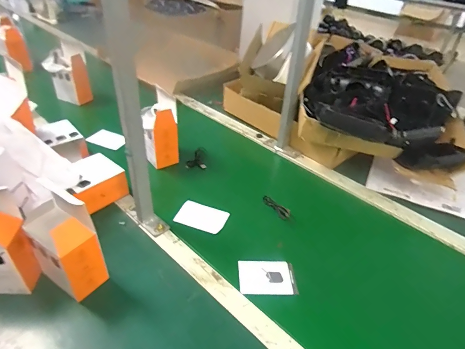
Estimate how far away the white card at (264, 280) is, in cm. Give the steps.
Edge pixels: (238, 277), (294, 278)
Actual size ≈ 10.0 cm
Apparent size = sqrt((294 - 238)^2 + (278 - 277)^2) = 56 px
Focal length ≈ 330 px
Distance = focal length * actual size / apparent size = 330 * 10.0 / 56 = 58.9 cm
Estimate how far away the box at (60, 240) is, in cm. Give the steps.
Edge pixels: (37, 180), (89, 294)
Actual size ≈ 20.1 cm
Apparent size = sqrt((89 - 37)^2 + (294 - 180)^2) = 125 px
Distance = focal length * actual size / apparent size = 330 * 20.1 / 125 = 53.1 cm
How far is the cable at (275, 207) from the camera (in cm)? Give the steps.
Edge pixels: (262, 198), (290, 217)
Actual size ≈ 7.4 cm
Apparent size = sqrt((290 - 262)^2 + (217 - 198)^2) = 34 px
Distance = focal length * actual size / apparent size = 330 * 7.4 / 34 = 71.8 cm
